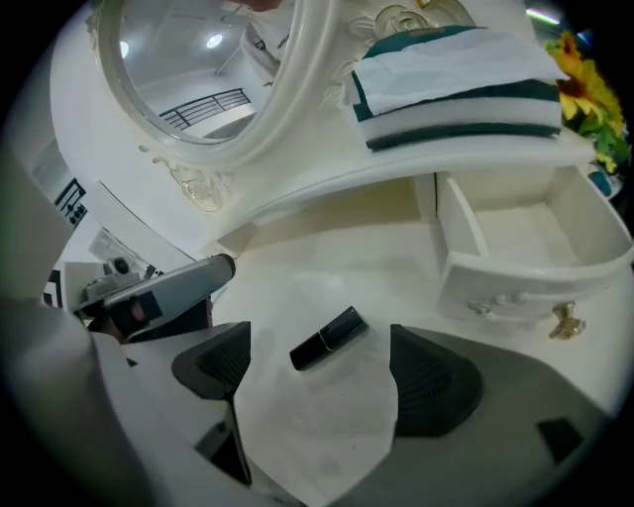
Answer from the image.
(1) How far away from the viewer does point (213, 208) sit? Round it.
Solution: About 15 in.
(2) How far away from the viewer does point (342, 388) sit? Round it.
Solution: About 4 in.
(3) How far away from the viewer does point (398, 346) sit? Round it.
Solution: About 3 in.
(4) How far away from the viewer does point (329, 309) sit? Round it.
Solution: About 6 in.
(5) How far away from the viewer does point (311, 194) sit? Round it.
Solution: About 5 in.
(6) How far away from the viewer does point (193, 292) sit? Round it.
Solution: About 4 in.
